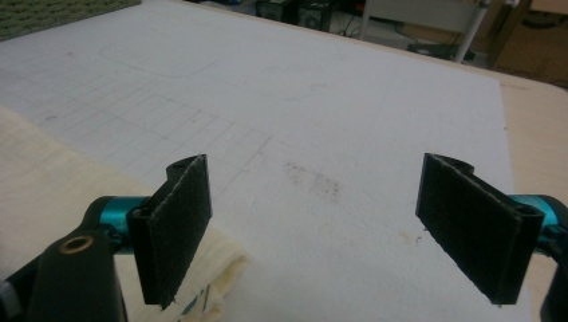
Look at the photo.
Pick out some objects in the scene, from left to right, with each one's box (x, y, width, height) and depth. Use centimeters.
- cream cloth: [0, 107, 248, 215], 20.1 cm
- cardboard box: [489, 0, 79, 87], 177.9 cm

